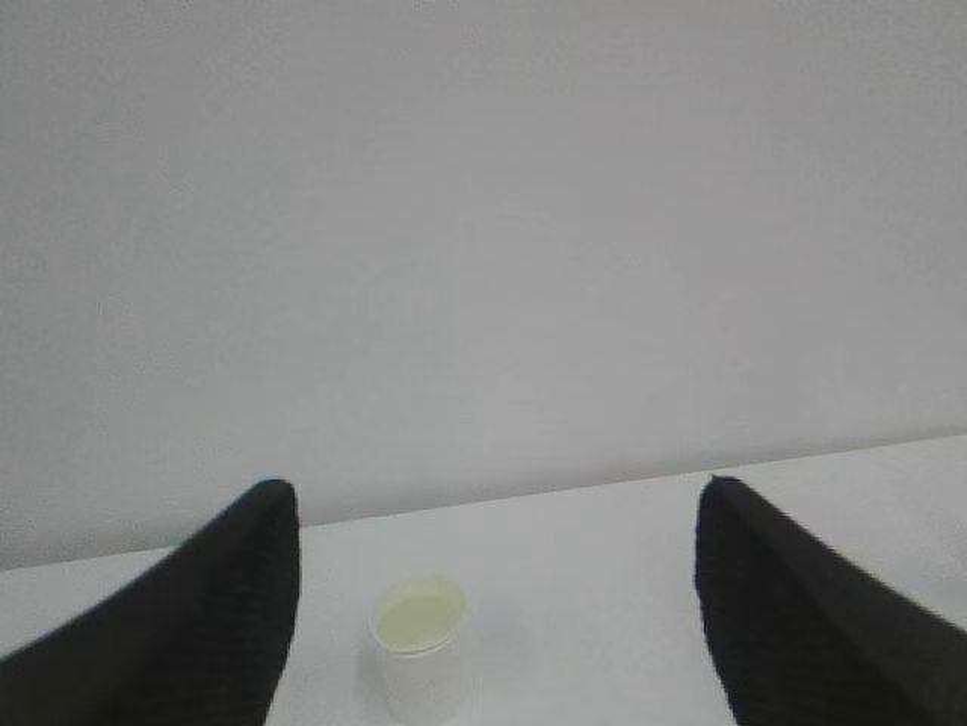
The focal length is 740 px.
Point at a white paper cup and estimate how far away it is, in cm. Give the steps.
Position in the image: (417, 620)
Edge pixels: (380, 651), (458, 651)
Apparent size = 458 - 380 = 78 px
Physical size: about 5.0 cm
Depth = focal length * physical size / apparent size = 740 * 5.0 / 78 = 47.4 cm
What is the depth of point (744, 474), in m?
0.757
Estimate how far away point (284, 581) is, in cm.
11.2
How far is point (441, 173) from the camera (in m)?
0.612
